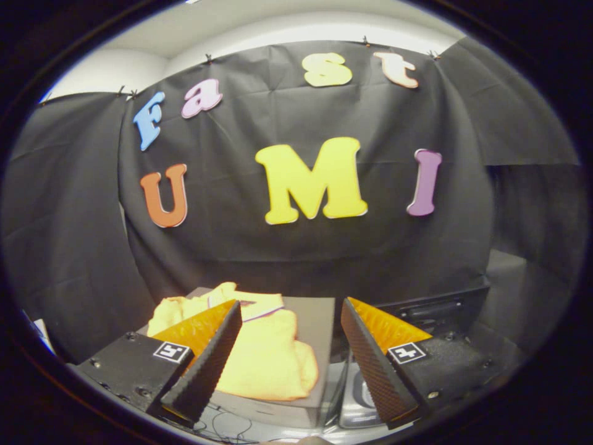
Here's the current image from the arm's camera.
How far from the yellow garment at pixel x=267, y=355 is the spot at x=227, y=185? That's roughly 701 mm.
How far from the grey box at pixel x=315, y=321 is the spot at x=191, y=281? That's roughly 820 mm.
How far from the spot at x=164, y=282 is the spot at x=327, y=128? That's roughly 1231 mm.
